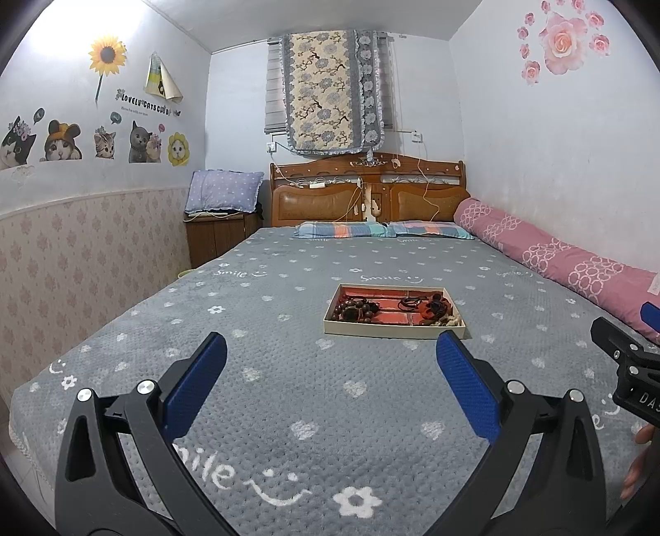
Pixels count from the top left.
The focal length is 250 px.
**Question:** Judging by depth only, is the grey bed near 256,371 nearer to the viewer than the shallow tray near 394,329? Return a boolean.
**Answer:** True

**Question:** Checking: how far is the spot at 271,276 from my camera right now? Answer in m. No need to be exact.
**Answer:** 0.97 m

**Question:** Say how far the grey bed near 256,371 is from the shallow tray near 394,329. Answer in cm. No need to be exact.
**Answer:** 31 cm

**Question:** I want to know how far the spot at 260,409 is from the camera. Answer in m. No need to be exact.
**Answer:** 0.34 m

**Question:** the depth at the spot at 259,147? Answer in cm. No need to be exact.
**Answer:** 218 cm

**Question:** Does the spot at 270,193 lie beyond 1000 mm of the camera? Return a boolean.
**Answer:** True

